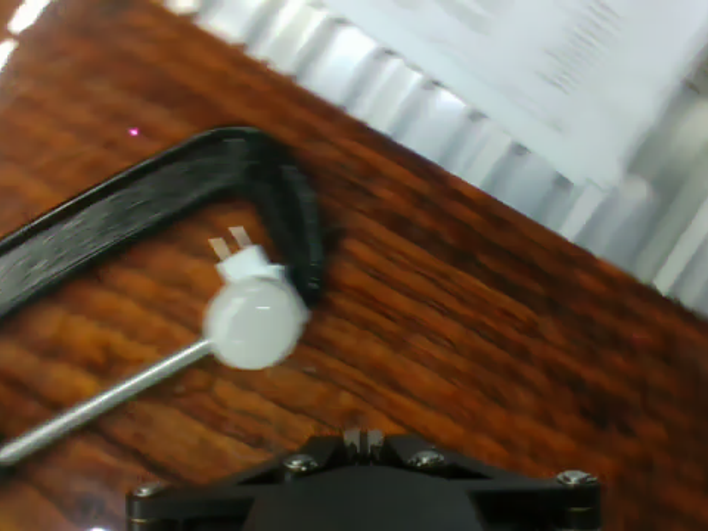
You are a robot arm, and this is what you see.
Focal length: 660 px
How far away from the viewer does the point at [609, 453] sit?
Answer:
Roughly 18.5 in
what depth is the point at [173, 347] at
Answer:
Roughly 18.1 in
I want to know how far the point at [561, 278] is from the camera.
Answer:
Roughly 18.3 in
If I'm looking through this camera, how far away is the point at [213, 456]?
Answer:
Roughly 18.3 in
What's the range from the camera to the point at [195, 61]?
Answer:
Roughly 17.8 in
